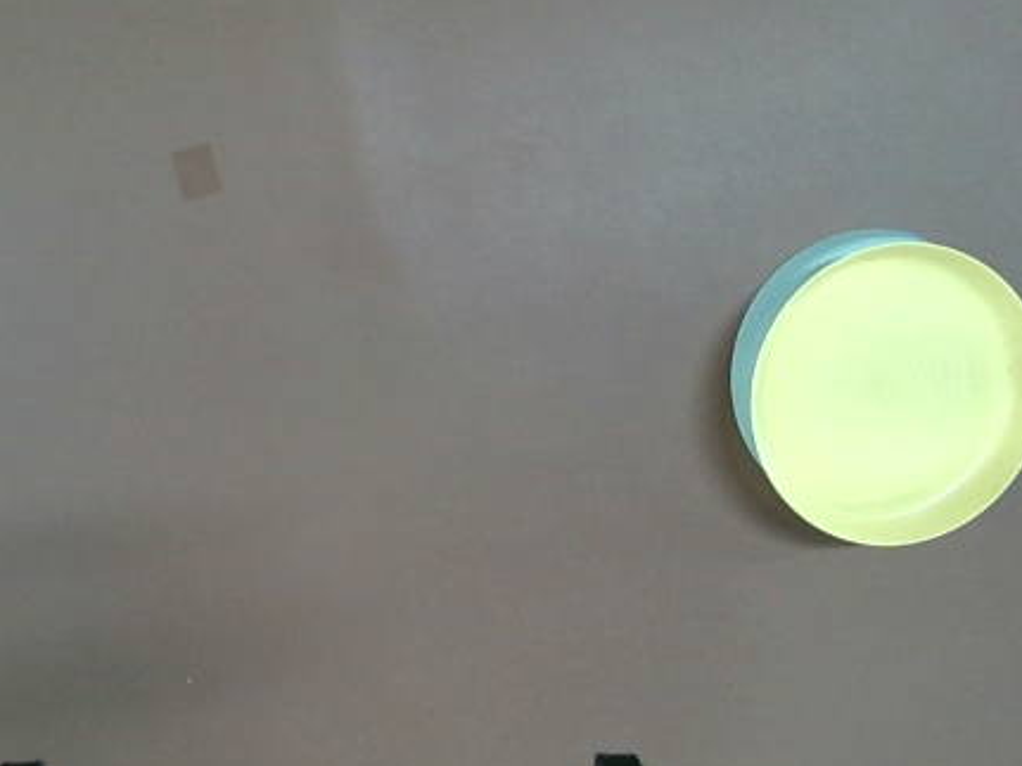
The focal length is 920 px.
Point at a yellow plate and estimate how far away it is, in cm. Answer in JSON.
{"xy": [902, 368], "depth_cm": 58.1}
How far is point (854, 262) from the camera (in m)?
0.565
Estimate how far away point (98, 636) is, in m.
0.584
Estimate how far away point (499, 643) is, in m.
0.597
